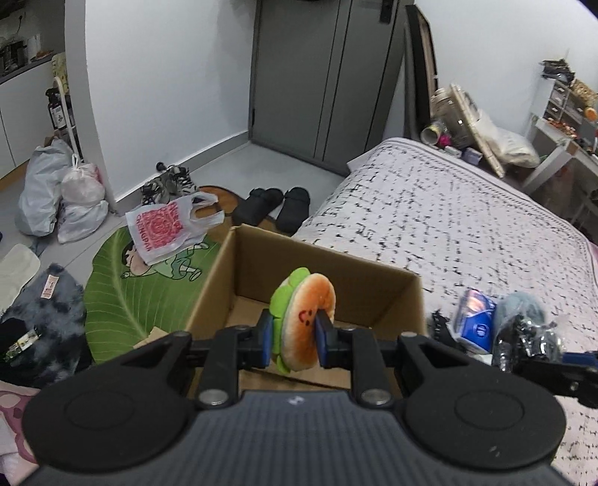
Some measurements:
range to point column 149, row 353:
81 millimetres
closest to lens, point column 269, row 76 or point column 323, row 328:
point column 323, row 328
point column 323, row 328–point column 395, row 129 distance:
1274 millimetres
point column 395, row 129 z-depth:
1154 millimetres
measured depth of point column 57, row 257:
814 millimetres
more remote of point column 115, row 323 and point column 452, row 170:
point column 115, row 323
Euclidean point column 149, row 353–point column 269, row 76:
1567 millimetres
